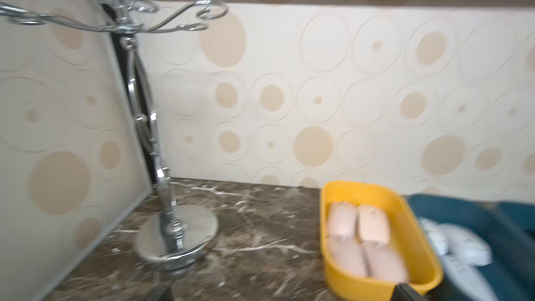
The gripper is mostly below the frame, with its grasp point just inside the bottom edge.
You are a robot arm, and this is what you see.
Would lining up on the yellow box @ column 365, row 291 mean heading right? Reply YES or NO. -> YES
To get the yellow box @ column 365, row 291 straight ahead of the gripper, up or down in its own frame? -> down
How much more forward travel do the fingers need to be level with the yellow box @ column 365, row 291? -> 134 mm
